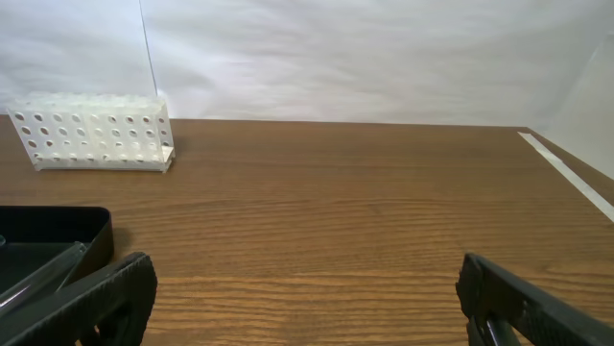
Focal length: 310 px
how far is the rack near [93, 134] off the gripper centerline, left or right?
Left 30.4 centimeters
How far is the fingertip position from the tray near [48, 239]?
34.5 centimeters
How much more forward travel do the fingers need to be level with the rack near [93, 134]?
29.0 centimeters
